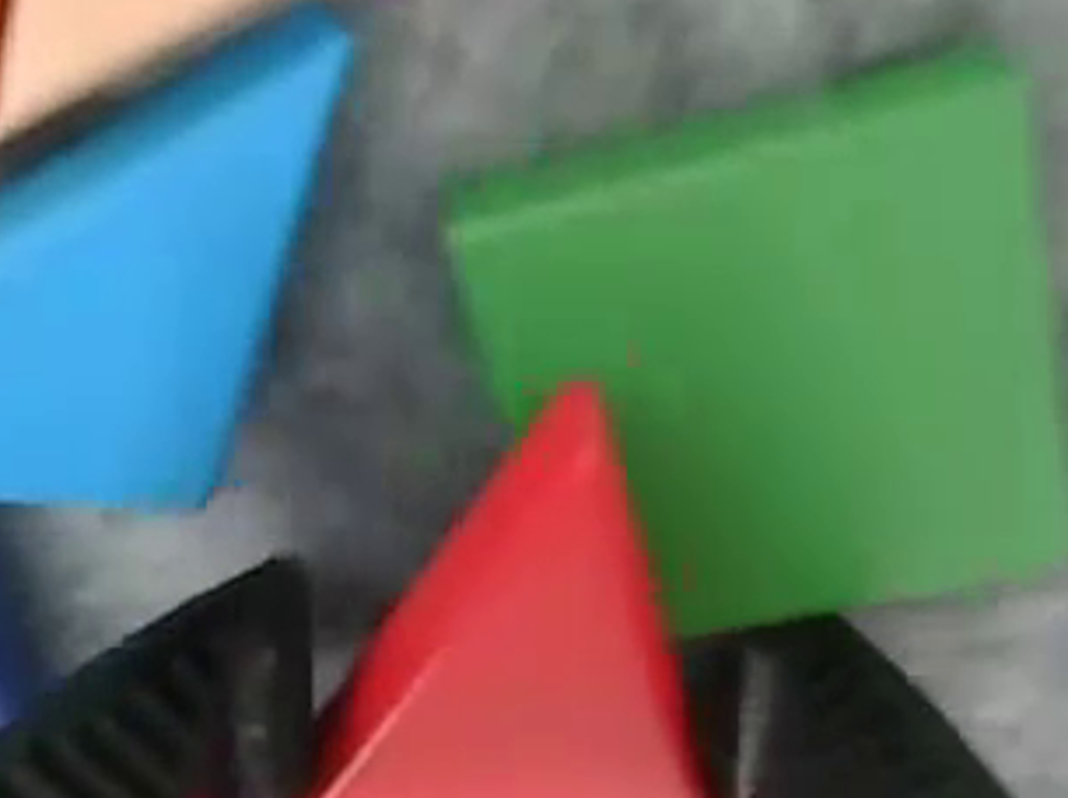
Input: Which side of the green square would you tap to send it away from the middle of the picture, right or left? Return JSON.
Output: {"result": "left"}
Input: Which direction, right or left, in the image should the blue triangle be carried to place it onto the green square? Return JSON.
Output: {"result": "right"}
